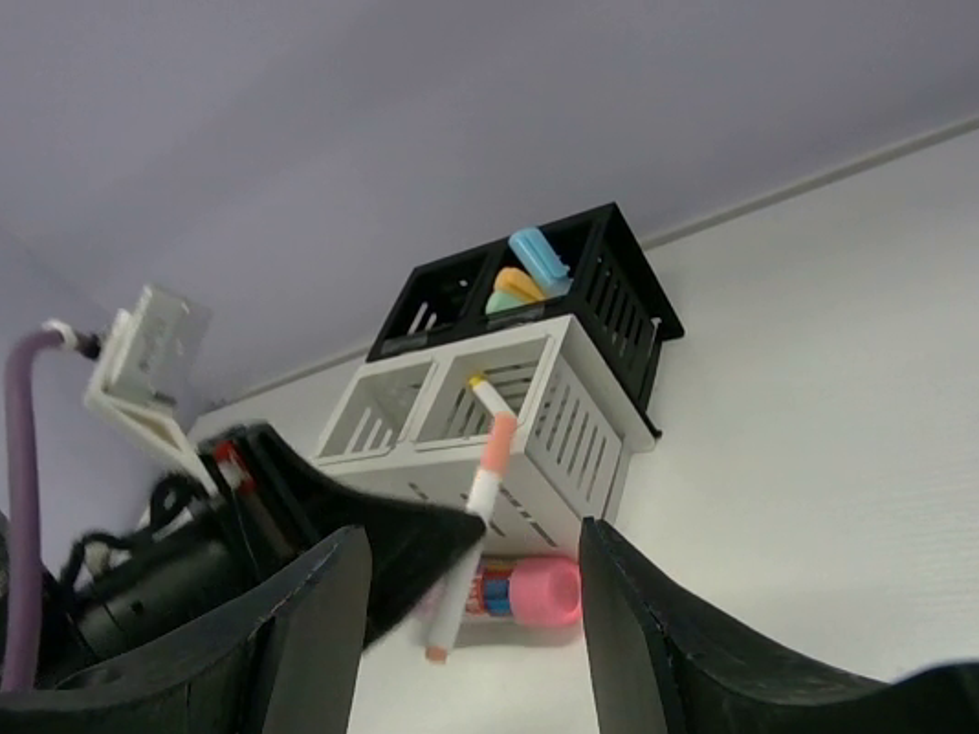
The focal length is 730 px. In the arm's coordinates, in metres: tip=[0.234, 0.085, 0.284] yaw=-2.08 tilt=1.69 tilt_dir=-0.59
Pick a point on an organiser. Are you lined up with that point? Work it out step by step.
Organiser: pixel (532, 441)
Where the gripper would land, going straight down: below the picture
Offset right in the picture ≈ -0.058 m
Offset up in the picture ≈ 0.193 m
Picture right, in the arm's axes = (cos(yaw), sin(yaw)) = (cos(-2.08), sin(-2.08)) = (-0.487, -0.873)
Picture up, in the arm's axes = (-sin(yaw), cos(yaw)) = (0.873, -0.487)
Move = offset right × picture right + offset up × picture up = -0.058 × (-0.487, -0.873) + 0.193 × (0.873, -0.487) = (0.197, -0.043) m
Target = tip + move = (0.234, 0.085) + (0.197, -0.043) = (0.431, 0.042) m
Length of the move = √(0.197² + (-0.043)²) = 0.202 m
Lined up (within 0.02 m)? 0.202 ≥ 0.02, so no
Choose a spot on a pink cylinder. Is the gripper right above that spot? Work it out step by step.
Pink cylinder: pixel (536, 589)
Where the gripper would land, going straight down: below the picture
Offset right in the picture ≈ -0.106 m
Offset up in the picture ≈ 0.170 m
Picture right, in the arm's axes = (cos(yaw), sin(yaw)) = (cos(-2.08), sin(-2.08)) = (-0.487, -0.873)
Picture up, in the arm's axes = (-sin(yaw), cos(yaw)) = (0.873, -0.487)
Move = offset right × picture right + offset up × picture up = -0.106 × (-0.487, -0.873) + 0.170 × (0.873, -0.487) = (0.200, 0.010) m
Target = tip + move = (0.234, 0.085) + (0.200, 0.010) = (0.434, 0.095) m
Length of the move = √(0.200² + 0.010²) = 0.200 m
Lined up (within 0.02 m)? 0.200 ≥ 0.02, so no
